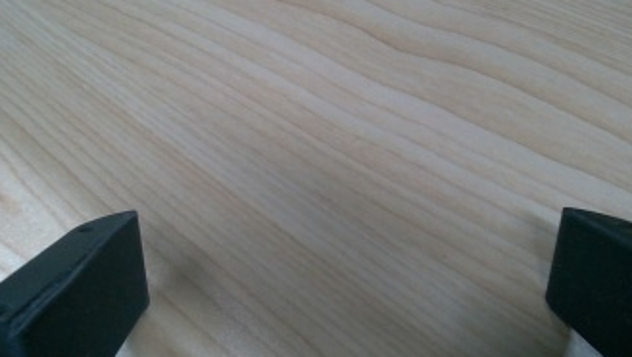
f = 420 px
Pixel (467, 10) lies at roughly 166 mm from the camera.
Pixel (237, 281) lies at roughly 111 mm from the camera.
Pixel (260, 125) lies at roughly 136 mm from the camera.
Pixel (62, 321) lies at roughly 59 mm from the camera.
Pixel (340, 85) lies at roughly 145 mm from the camera.
Pixel (373, 277) lies at roughly 112 mm from the camera.
The depth of pixel (116, 231) is 75 mm.
